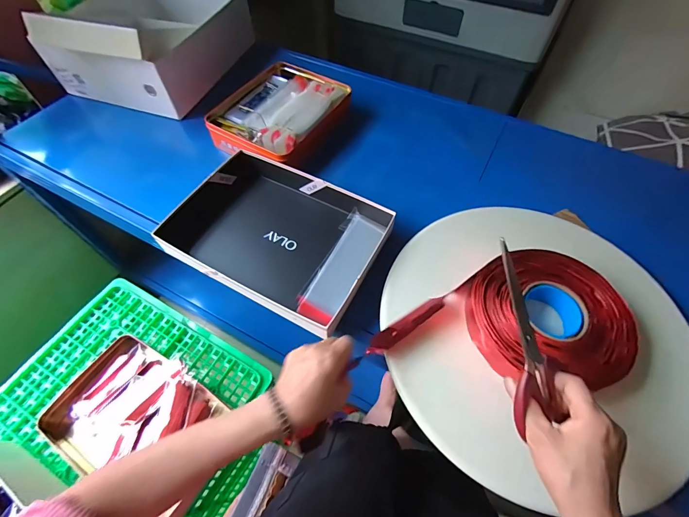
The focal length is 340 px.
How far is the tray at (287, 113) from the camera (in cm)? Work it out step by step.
Opposite edges: (229, 154), (326, 77)
Physical size ≈ 25.0 cm
Size in pixels = √((326 - 229)² + (154 - 77)²) = 124 px
Depth = focal length × physical size / size in pixels = 340 × 25.0 / 124 = 68.5 cm
